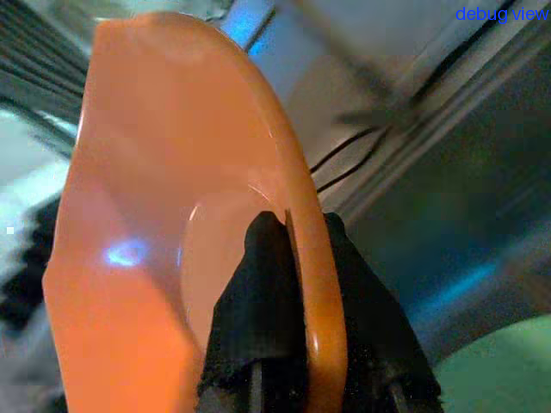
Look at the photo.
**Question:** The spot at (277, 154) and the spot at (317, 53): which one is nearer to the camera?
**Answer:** the spot at (277, 154)

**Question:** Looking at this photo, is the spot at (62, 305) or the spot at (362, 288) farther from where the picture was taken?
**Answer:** the spot at (62, 305)

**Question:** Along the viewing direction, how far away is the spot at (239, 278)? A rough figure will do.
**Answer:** about 7 centimeters

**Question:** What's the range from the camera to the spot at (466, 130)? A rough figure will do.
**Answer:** about 32 centimeters

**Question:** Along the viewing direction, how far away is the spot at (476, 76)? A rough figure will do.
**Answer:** about 33 centimeters

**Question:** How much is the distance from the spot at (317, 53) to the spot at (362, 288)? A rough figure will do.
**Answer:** about 37 centimeters

